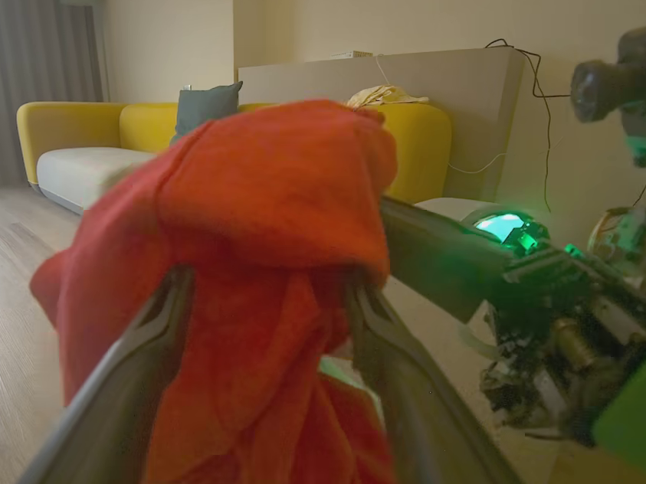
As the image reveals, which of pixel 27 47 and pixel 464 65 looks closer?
pixel 464 65

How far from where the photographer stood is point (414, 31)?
1.70 metres

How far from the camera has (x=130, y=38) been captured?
2.62 meters

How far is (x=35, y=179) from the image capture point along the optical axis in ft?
6.92

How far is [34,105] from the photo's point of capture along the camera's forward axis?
80.22 inches

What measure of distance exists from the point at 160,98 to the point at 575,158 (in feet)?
8.20

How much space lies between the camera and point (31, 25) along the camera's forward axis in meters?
2.43

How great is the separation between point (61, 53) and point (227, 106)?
6.575 feet

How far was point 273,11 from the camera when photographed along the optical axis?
7.033ft

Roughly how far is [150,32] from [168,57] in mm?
274

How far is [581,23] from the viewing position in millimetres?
1346

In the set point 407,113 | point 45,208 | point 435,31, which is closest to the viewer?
point 407,113

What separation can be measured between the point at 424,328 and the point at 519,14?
1487 millimetres

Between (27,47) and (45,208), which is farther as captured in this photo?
(27,47)

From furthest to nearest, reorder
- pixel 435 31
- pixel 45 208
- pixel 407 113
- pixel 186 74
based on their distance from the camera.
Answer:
pixel 186 74 > pixel 45 208 > pixel 435 31 > pixel 407 113

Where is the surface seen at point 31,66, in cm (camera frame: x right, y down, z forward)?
(-218.0, -132.2, 248.5)

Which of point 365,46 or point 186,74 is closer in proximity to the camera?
point 365,46

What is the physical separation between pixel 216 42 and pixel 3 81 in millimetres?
1672

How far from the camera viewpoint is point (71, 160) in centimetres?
182.7

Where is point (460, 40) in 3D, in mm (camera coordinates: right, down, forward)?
(568, -840, 1597)

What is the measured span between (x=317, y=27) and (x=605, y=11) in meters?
1.27

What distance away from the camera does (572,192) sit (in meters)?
1.48

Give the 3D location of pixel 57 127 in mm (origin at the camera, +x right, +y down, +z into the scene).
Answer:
(-1665, -720, 2136)
